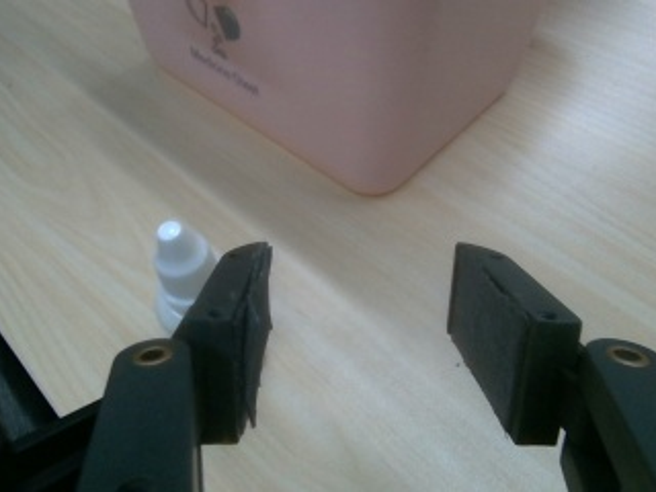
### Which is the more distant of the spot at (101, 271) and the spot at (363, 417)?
the spot at (101, 271)

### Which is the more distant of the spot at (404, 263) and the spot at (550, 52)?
the spot at (550, 52)

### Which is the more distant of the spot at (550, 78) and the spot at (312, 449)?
the spot at (550, 78)

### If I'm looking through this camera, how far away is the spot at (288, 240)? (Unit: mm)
218mm or so.

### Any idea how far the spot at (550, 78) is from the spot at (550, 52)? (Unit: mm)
Somewhere around 32mm.

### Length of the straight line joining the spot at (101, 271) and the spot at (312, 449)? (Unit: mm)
128mm or so.

